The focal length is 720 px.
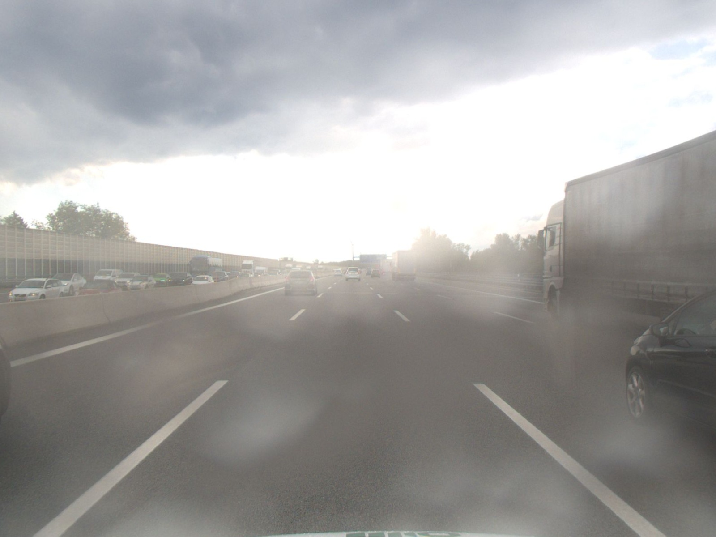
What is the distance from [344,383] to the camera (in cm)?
985

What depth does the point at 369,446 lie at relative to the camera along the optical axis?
6.43m

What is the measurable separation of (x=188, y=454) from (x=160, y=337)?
1112 cm

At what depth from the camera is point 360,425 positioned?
23.4 ft

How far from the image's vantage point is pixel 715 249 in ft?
42.6

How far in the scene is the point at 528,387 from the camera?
9739 millimetres

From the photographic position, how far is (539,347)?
14.9 metres

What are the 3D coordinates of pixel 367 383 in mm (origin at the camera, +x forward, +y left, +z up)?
(9898, -125, -1499)

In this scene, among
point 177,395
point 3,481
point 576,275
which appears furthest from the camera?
point 576,275

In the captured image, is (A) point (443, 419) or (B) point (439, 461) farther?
(A) point (443, 419)

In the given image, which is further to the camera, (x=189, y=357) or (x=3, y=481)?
(x=189, y=357)

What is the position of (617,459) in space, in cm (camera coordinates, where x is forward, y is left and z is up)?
(600, -216, -152)

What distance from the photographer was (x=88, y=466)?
18.9ft

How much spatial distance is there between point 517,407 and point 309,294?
32.2 metres

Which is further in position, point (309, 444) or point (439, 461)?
point (309, 444)

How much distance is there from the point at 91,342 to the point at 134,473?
1070 centimetres

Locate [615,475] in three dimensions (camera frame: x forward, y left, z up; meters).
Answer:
(5.52, -1.98, -1.52)

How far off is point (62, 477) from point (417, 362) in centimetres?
774

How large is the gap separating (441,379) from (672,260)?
6.85 metres

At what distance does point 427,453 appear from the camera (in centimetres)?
614

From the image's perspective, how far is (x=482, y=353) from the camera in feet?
44.8

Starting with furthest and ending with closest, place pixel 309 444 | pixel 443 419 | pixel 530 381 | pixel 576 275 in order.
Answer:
pixel 576 275 → pixel 530 381 → pixel 443 419 → pixel 309 444

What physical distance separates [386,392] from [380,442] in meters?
2.65
